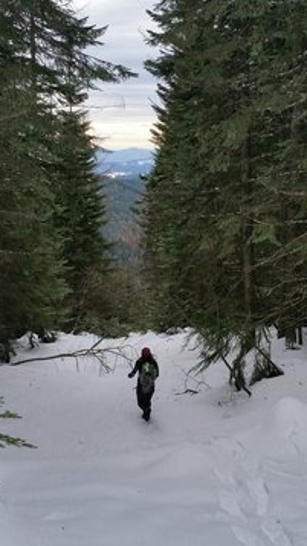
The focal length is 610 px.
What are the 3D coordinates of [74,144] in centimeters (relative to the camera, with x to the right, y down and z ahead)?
(-171, -279, 1321)

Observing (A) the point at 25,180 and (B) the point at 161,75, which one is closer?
(A) the point at 25,180

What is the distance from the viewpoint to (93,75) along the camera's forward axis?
43.9 ft

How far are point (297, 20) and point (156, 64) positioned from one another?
845 cm

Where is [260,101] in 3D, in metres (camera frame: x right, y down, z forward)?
(2.08, -3.34, 11.72)

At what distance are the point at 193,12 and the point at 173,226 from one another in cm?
989

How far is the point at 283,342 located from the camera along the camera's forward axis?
18270 millimetres

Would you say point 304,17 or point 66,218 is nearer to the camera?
point 304,17

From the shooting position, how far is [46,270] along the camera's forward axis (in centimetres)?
1820

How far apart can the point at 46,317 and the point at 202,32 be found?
30.7 feet

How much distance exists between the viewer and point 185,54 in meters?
16.1

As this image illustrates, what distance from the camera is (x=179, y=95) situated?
16461 mm

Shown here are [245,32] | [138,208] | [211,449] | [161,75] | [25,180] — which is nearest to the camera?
[211,449]

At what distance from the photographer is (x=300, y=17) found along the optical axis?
11.0 meters

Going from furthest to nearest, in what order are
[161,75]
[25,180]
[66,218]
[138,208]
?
[138,208] → [66,218] → [161,75] → [25,180]

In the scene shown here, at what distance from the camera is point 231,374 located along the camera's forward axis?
14176 millimetres

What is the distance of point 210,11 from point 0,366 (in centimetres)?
1052

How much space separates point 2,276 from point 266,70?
27.6ft

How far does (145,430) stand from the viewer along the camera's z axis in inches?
496

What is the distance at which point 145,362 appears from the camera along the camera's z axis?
13.3 m

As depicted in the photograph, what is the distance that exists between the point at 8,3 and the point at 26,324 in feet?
31.4

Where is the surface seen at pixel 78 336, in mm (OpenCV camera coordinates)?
(-3506, 2967, 29096)
